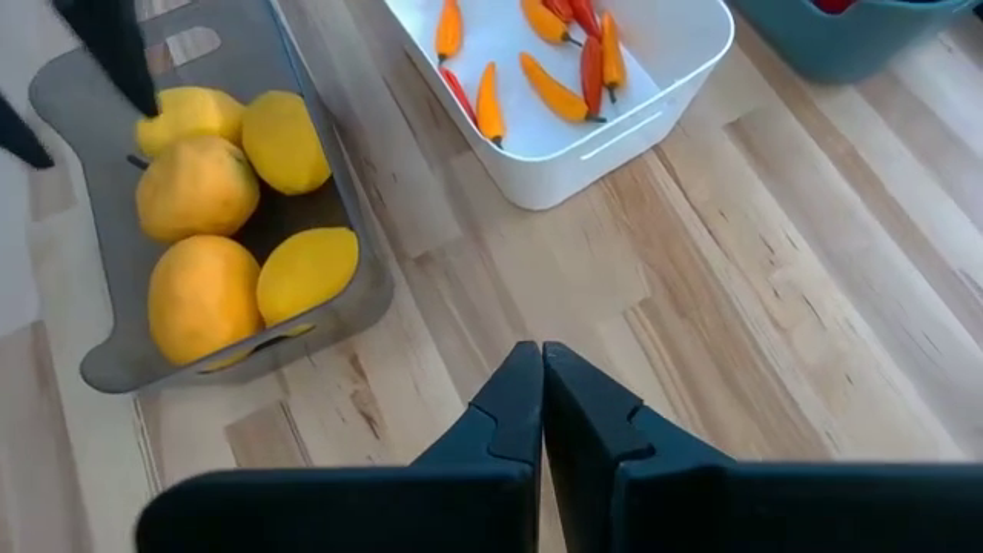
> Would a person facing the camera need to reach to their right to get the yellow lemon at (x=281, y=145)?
Yes.
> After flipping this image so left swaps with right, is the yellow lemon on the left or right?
Right.
